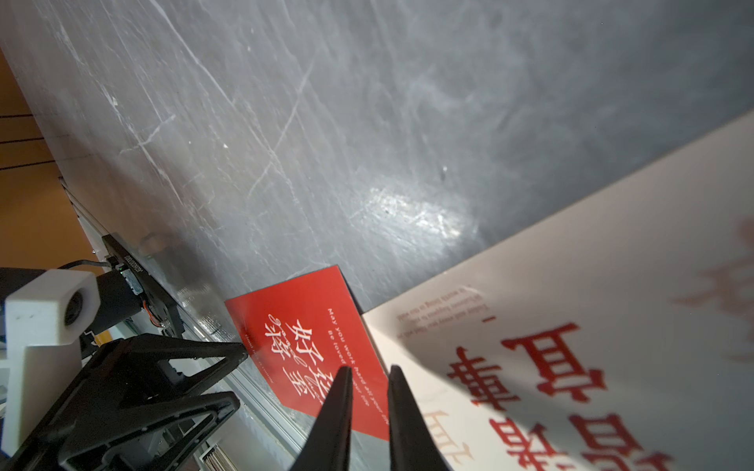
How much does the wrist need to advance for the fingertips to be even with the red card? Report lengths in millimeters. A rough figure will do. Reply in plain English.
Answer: 49 millimeters more.
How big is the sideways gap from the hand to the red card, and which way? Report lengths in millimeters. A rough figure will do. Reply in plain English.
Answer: Approximately 41 millimeters left.
